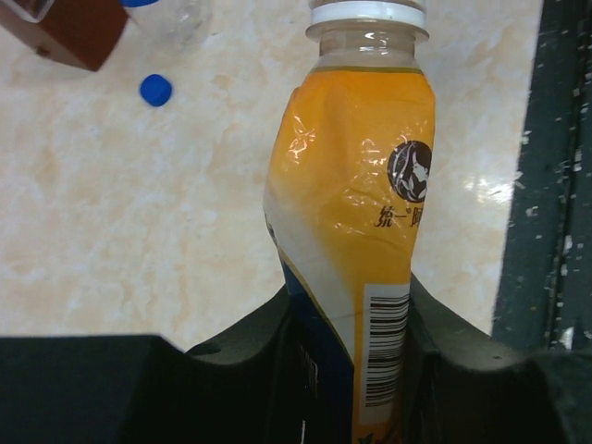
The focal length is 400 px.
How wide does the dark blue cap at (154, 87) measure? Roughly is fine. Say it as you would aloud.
three centimetres
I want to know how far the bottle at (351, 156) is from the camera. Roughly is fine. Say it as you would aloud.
eight centimetres
